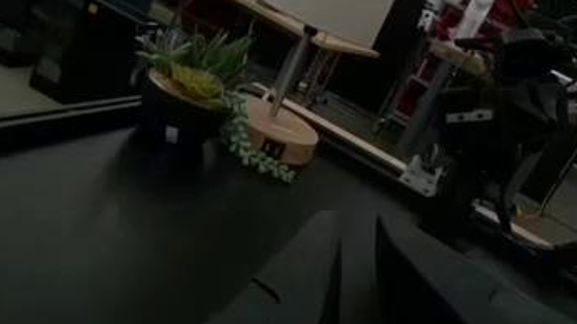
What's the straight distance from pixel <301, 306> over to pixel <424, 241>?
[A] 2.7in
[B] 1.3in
[B]
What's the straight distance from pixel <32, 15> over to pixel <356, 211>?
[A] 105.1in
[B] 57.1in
[A]
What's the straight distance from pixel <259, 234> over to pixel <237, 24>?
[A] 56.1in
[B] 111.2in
[B]
